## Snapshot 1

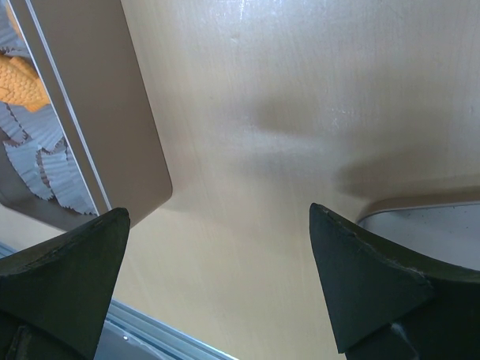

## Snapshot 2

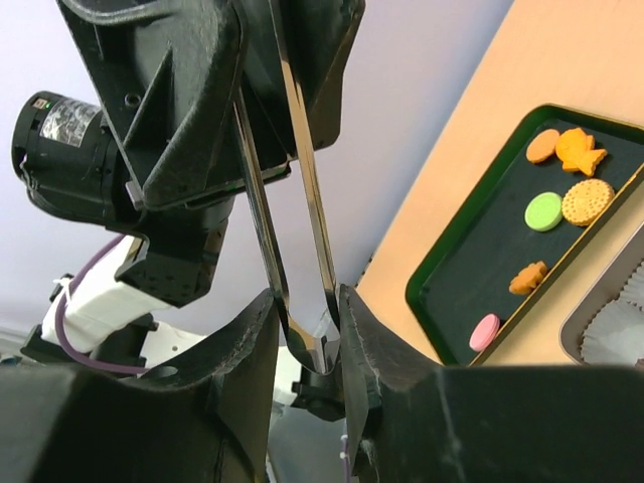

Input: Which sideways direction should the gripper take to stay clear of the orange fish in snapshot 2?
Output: left
